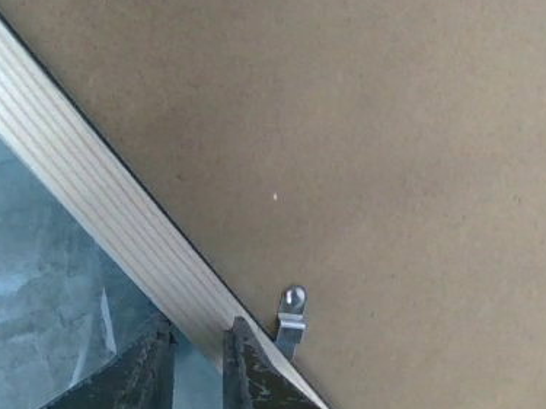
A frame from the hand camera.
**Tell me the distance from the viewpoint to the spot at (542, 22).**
0.186 meters

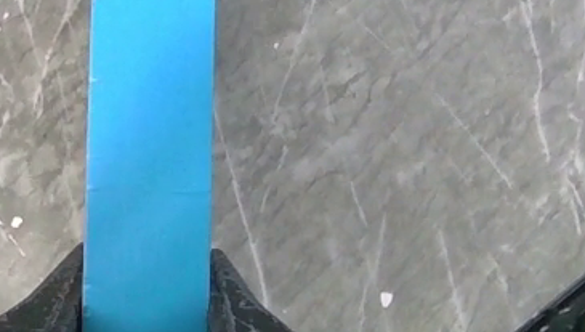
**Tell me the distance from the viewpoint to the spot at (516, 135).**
0.501 meters

